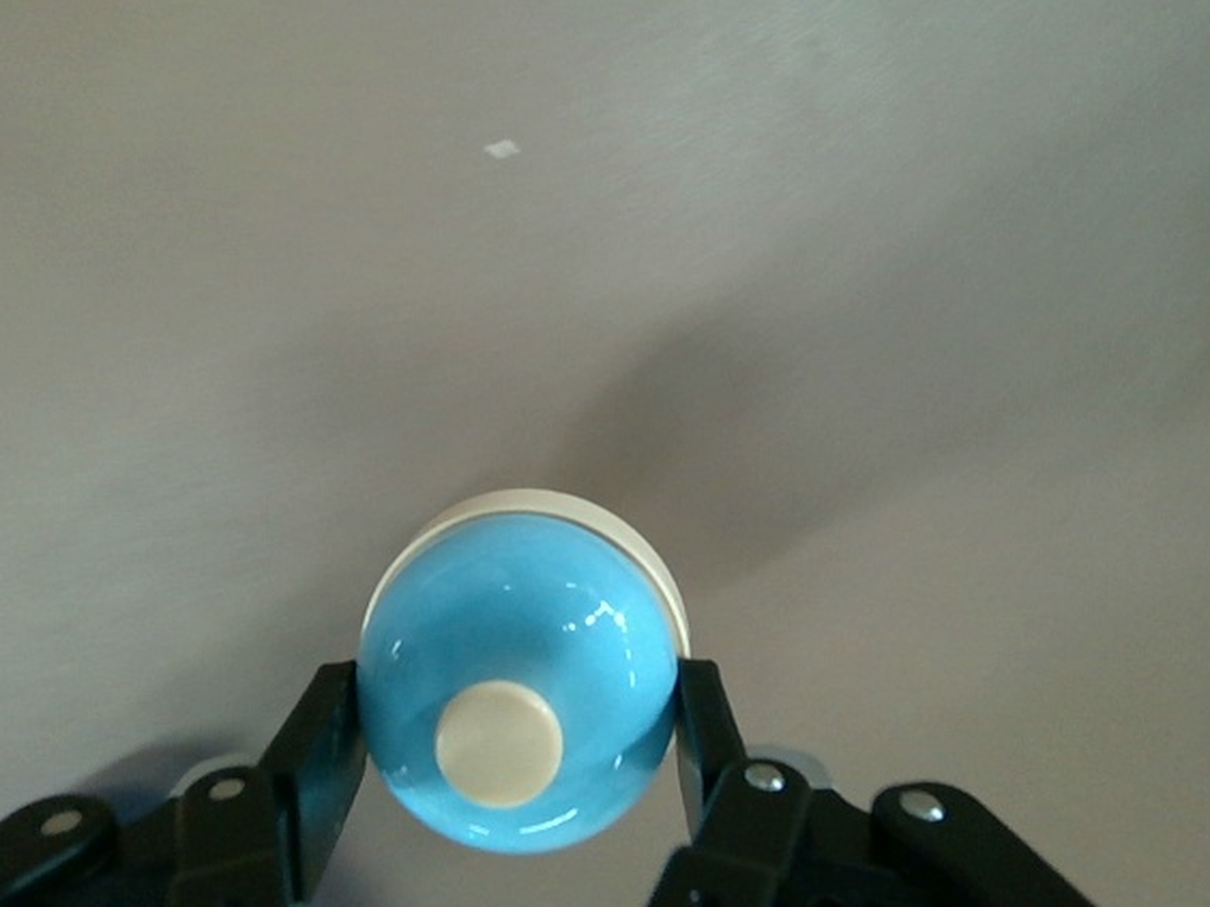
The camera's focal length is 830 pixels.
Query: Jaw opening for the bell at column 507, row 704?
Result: 5.3 centimeters
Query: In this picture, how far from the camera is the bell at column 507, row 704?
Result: 12.3 centimeters
